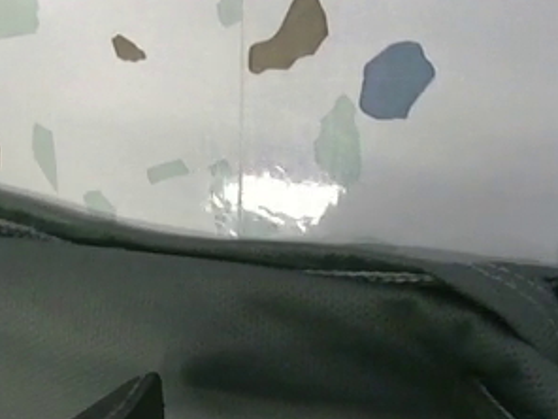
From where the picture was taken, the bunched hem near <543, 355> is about 132 mm away.
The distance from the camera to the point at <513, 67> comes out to 130 mm.
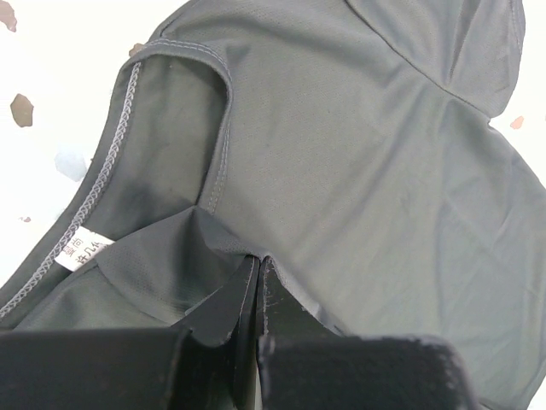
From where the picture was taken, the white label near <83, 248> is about 166 mm away.
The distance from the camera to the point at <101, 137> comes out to 159 mm.
